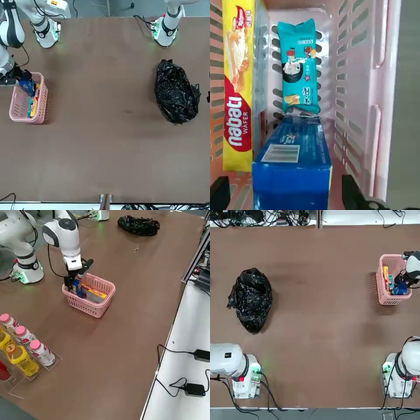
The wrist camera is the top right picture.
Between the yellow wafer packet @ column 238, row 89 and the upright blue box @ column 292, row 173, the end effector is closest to the upright blue box.
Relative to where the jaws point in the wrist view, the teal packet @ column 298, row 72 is 4 in up.
